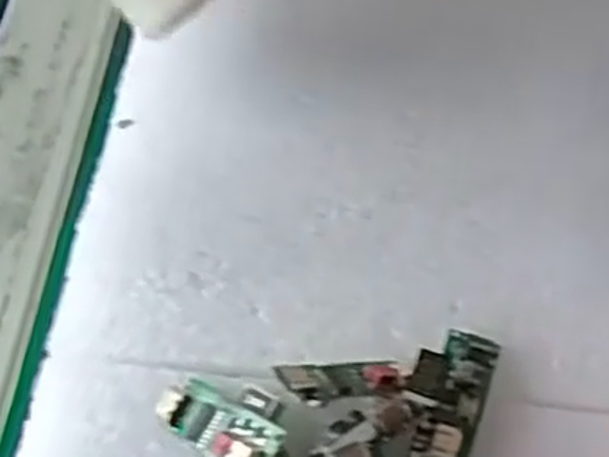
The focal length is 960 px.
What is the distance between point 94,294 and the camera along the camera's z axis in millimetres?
261

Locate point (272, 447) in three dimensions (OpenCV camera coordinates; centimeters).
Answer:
(-0.7, 4.9, 21.9)

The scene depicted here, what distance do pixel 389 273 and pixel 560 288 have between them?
4.7cm

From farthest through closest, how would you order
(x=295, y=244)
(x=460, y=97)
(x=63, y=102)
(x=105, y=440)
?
1. (x=63, y=102)
2. (x=460, y=97)
3. (x=295, y=244)
4. (x=105, y=440)

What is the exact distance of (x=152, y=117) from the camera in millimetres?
294

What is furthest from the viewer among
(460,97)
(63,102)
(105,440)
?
(63,102)

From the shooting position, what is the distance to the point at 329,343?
0.251 m

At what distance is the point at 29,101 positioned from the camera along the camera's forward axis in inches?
13.39

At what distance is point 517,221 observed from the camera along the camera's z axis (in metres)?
0.269

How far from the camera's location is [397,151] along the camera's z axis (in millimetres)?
282

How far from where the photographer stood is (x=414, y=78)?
0.299 meters

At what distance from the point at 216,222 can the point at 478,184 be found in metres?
0.075

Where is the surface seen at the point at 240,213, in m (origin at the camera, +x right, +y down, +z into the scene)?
(-0.018, -0.004, 0.273)

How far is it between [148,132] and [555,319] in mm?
130

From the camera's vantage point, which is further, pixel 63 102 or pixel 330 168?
pixel 63 102

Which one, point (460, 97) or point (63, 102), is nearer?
point (460, 97)

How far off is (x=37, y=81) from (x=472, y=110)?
15.4 cm

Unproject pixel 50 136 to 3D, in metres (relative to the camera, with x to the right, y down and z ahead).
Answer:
(-0.085, -0.031, 0.332)

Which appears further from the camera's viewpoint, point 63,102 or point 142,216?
point 63,102

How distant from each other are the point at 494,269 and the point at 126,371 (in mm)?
101

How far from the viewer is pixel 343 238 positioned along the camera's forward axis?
268mm

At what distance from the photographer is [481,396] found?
0.784 ft

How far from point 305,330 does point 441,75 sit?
0.321ft
